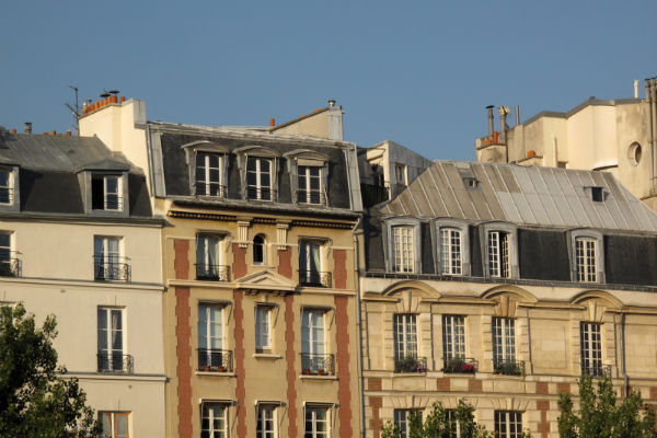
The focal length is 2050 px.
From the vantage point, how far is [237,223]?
220 feet

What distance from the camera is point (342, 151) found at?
70375mm

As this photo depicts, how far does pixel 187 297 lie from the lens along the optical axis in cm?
6594

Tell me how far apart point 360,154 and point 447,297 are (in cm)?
714

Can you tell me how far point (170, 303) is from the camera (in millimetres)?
65500

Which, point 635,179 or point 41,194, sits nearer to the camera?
point 41,194

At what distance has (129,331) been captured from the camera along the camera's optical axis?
64.6 m

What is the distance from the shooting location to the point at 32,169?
6531cm

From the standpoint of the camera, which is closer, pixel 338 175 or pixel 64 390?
pixel 64 390

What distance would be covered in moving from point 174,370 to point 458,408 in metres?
9.20

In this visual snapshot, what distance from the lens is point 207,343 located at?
217 feet

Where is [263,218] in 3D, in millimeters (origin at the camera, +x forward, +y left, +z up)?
(67625, 2154, 18)

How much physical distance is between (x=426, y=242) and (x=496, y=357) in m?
4.66

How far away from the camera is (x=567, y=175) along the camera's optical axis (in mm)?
76750

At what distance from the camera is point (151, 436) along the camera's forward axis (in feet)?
210

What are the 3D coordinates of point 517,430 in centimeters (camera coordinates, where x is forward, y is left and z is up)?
(7038, -650, -729)

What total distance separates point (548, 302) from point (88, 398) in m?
17.5

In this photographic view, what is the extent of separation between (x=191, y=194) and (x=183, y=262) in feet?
7.36

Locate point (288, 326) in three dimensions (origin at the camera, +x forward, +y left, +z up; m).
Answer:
(67.38, 1.32, -3.55)

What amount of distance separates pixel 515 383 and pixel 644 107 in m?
13.8
